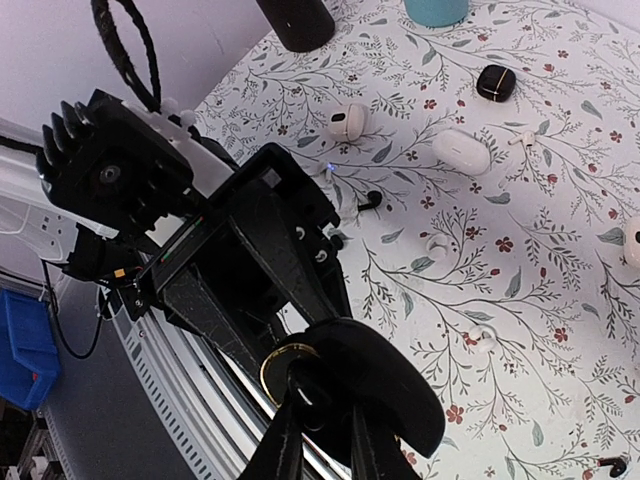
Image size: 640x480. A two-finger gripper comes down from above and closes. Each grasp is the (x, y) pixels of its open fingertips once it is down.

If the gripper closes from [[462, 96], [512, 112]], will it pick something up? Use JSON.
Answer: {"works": false, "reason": "slips"}

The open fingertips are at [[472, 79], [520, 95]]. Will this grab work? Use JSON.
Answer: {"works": true}

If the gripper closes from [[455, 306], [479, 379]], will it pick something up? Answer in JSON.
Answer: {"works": false, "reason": "slips"}

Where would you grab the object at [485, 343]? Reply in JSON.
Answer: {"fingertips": [[467, 316], [496, 359]]}

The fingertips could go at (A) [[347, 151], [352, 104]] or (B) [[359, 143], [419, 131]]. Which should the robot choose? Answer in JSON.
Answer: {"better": "A", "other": "misses"}

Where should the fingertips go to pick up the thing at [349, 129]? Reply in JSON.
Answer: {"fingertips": [[324, 140], [374, 113]]}

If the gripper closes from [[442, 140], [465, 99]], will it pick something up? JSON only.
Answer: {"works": false, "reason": "finger_hits_object"}

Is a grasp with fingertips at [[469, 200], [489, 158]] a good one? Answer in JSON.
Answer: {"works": false, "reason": "finger_hits_object"}

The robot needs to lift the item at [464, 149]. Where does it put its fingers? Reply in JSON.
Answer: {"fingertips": [[443, 178], [472, 132]]}

